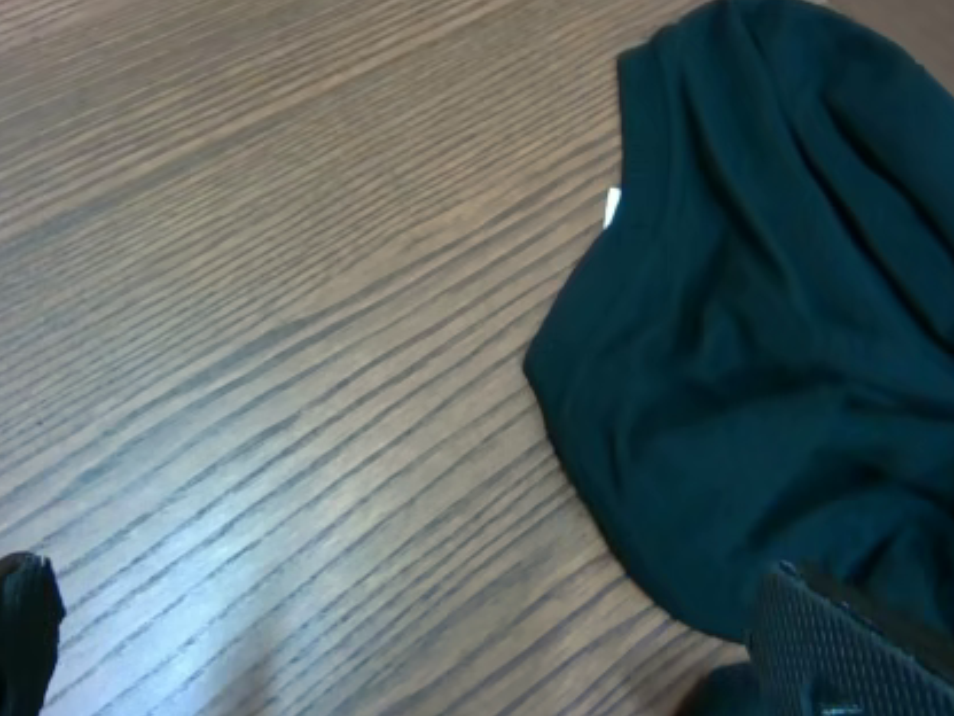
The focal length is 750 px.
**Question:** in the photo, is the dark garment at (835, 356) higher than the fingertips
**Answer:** Yes.

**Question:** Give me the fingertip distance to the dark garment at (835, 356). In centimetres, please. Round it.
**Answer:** ~24 cm.

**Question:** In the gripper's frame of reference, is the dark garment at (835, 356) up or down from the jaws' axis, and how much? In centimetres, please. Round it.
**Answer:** Down 5 cm.

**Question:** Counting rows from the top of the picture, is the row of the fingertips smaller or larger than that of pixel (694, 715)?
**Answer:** Smaller.

